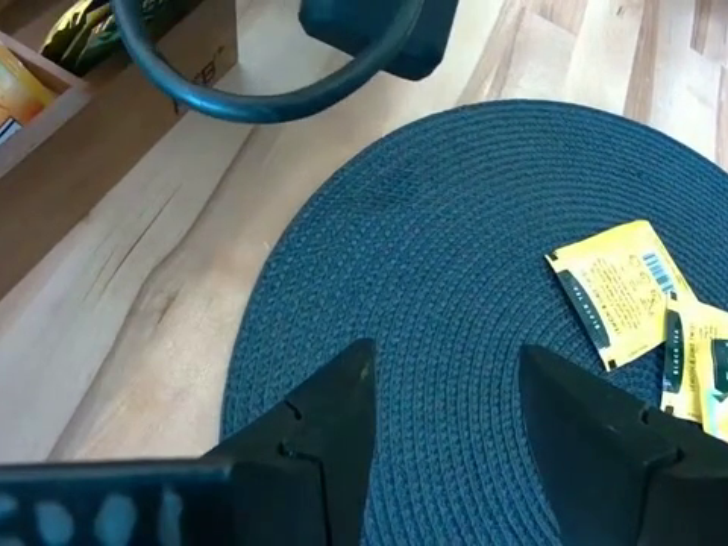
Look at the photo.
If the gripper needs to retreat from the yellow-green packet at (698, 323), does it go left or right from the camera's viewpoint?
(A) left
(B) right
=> A
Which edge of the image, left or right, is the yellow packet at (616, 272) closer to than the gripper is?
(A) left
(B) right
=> B
